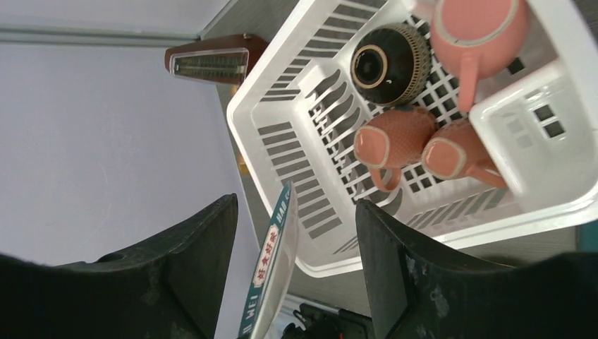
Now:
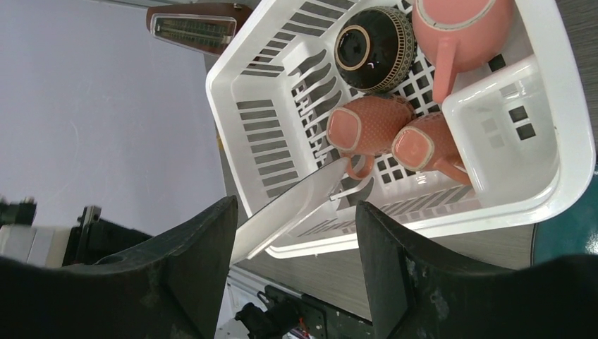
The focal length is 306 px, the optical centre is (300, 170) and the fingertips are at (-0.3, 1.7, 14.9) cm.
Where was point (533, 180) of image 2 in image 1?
[576, 178]
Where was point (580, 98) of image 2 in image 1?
out of view
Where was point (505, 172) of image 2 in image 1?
[543, 172]
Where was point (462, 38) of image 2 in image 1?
[485, 51]
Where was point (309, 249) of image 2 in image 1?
[347, 267]
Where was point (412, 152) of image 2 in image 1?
[443, 162]
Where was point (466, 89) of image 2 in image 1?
[492, 97]
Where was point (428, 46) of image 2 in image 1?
[450, 62]
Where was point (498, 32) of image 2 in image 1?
[518, 41]
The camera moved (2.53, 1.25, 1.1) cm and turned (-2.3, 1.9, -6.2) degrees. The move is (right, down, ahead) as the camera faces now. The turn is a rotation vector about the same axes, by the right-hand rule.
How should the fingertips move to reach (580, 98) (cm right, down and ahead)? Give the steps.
In image 1: out of view, so can't triangulate
Depth ≈ 18.4 cm
Right of the camera ≈ 17.0 cm
Down from the camera ≈ -4.4 cm
Offset = (right, down, depth) - fingertips = (17.0, -4.4, 18.4) - (-0.3, 1.7, 14.9) = (17.3, -6.1, 3.5) cm
Between the fingers? no
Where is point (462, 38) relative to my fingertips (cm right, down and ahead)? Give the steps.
In image 1: (485, 51)
Lens distortion: small
With the camera's turn undone = (485, 51) rotated by (2.3, -1.9, 6.2) degrees = (486, 59)
Disparity in x = 486 - 462 = 24 px
Pixels from centre = 486 - 300 = 186 px
Depth = (focal length × move right - pixels from centre × move ahead) / disparity = (306 × 2.53 - 186 × 1.1) / 24 = (774.18 - 204.6) / 24 = 569.58 / 24 = 23.7 cm
Right of the camera ≈ 12.7 cm
Down from the camera ≈ -10.3 cm
Offset = (right, down, depth) - fingertips = (12.7, -10.3, 23.7) - (-0.3, 1.7, 14.9) = (13.0, -12.0, 8.8) cm
Between the fingers? no
